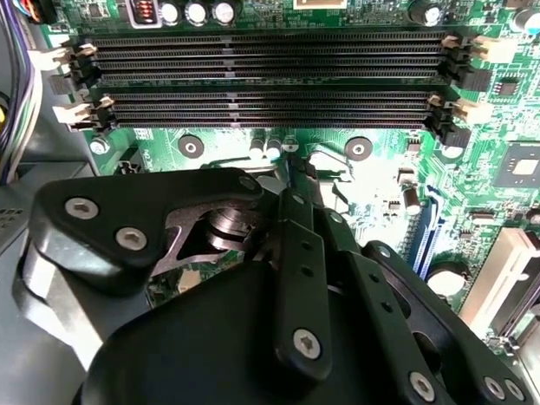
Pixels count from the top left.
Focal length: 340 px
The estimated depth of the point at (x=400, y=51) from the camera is 0.118 meters.
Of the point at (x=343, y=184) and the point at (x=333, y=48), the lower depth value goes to the point at (x=333, y=48).
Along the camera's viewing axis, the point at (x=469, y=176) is 0.151 meters out.
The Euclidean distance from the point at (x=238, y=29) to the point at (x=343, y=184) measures 0.080 meters.
